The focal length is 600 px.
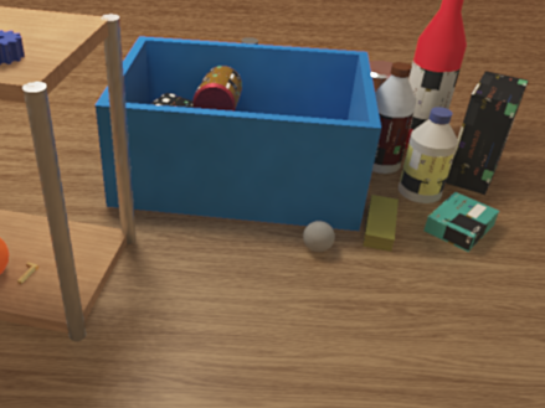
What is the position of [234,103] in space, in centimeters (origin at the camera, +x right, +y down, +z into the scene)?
(-6.0, -15.2, 91.1)

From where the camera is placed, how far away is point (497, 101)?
91.3 centimetres

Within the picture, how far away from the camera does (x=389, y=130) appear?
0.981 meters

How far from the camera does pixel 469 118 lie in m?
0.943

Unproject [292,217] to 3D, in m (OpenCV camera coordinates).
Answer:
(0.027, 0.020, 0.885)

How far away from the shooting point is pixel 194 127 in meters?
0.805

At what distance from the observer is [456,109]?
1.242 meters

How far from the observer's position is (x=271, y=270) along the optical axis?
2.643 feet

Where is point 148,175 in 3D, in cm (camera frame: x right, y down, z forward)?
(-18.0, -4.1, 85.5)

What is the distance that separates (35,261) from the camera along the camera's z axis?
0.756 metres

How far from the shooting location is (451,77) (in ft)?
3.337

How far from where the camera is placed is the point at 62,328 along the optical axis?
0.681 meters
